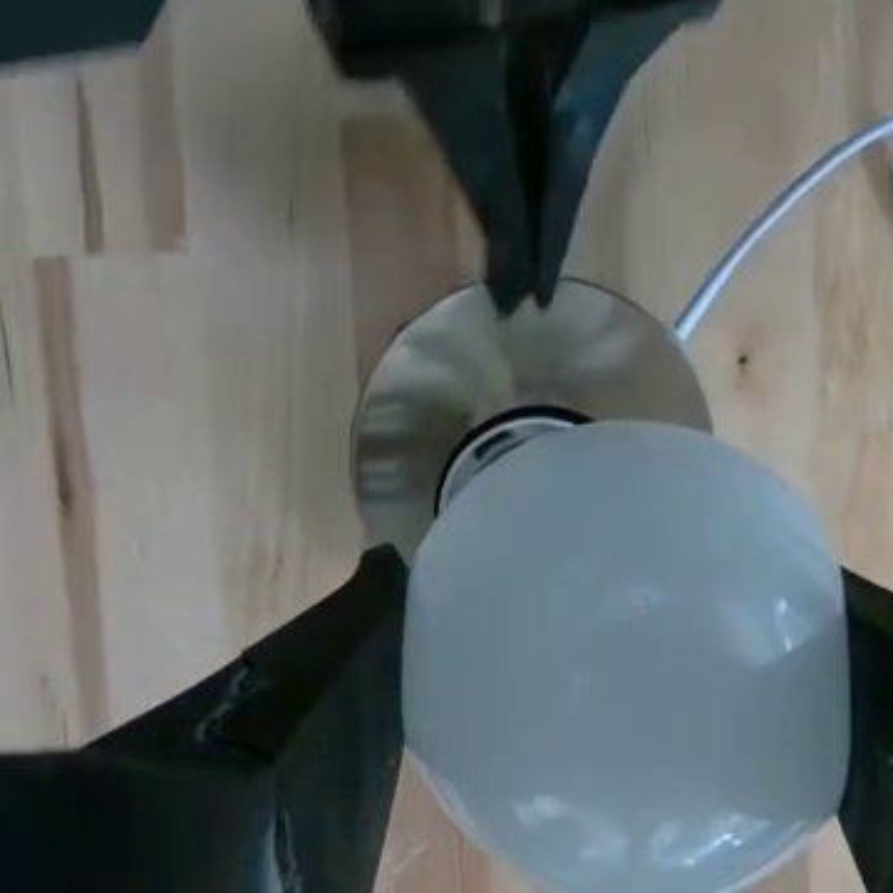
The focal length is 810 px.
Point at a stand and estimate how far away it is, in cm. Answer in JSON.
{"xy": [519, 390], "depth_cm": 21.9}
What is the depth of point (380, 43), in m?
0.132
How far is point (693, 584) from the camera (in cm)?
8.6
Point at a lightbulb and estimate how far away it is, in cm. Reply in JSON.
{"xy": [626, 651], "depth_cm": 8.5}
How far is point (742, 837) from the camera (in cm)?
8.6
